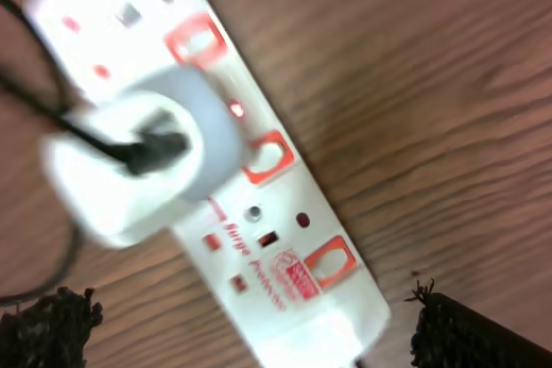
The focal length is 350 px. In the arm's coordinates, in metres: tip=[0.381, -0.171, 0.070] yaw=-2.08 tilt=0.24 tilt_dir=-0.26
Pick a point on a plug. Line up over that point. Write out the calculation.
Plug: at (137, 156)
Spot straight below the gripper: (264, 241)
Error right in the picture ≈ -0.031 m
Error up in the picture ≈ 0.042 m
Picture right, in the arm's axes = (cos(yaw), sin(yaw)) = (cos(-2.08), sin(-2.08)) = (-0.487, -0.873)
Picture up, in the arm's axes = (-sin(yaw), cos(yaw)) = (0.873, -0.487)
Move = error right × picture right + error up × picture up = -0.031 × (-0.487, -0.873) + 0.042 × (0.873, -0.487) = (0.052, 0.007) m
Goal = tip + move = (0.381, -0.171) + (0.052, 0.007) = (0.433, -0.164) m
Distance to move = √(0.052² + 0.007²) = 0.052 m
Lined up before moving (within 0.02 m)? 0.052 ≥ 0.02, so no
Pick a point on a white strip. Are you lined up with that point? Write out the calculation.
White strip: at (280, 261)
Spot straight below the gripper: (264, 241)
Error right in the picture ≈ 0.008 m
Error up in the picture ≈ -0.008 m
Picture right, in the arm's axes = (cos(yaw), sin(yaw)) = (cos(-2.08), sin(-2.08)) = (-0.487, -0.873)
Picture up, in the arm's axes = (-sin(yaw), cos(yaw)) = (0.873, -0.487)
Move = error right × picture right + error up × picture up = 0.008 × (-0.487, -0.873) + (-0.008) × (0.873, -0.487) = (-0.011, -0.003) m
Goal = tip + move = (0.381, -0.171) + (-0.011, -0.003) = (0.370, -0.174) m
Distance to move = √((-0.011)² + (-0.003)²) = 0.011 m
Lined up (within 0.02 m)? 0.011 < 0.02, so yes
